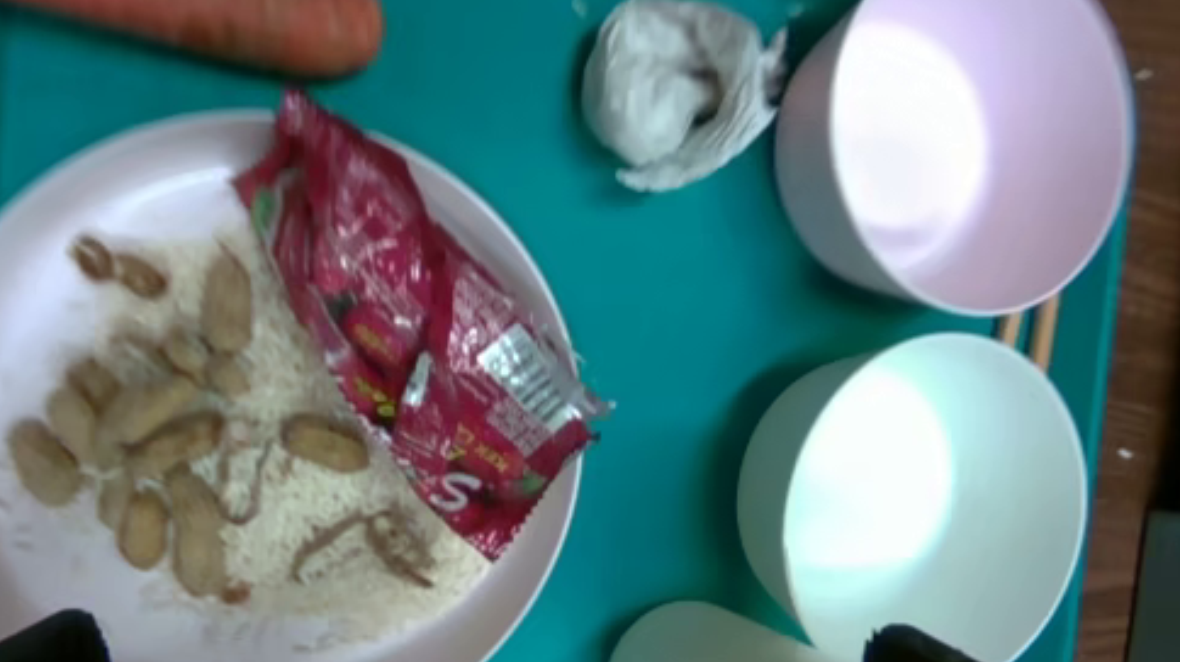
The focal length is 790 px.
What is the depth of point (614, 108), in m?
0.241
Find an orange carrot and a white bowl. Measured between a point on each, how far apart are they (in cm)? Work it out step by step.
Orange carrot: pixel (266, 15), depth: about 21.1 cm
White bowl: pixel (957, 105), depth: about 29.5 cm
Difference across the image: about 23.6 cm
Depth difference = 29.5 - 21.1 = 8.4 cm
Total distance = sqrt(difference across the image^2 + depth difference^2) = sqrt(23.6^2 + 8.4^2) = 25.1 cm
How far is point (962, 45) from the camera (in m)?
0.281
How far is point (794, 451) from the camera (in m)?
0.245
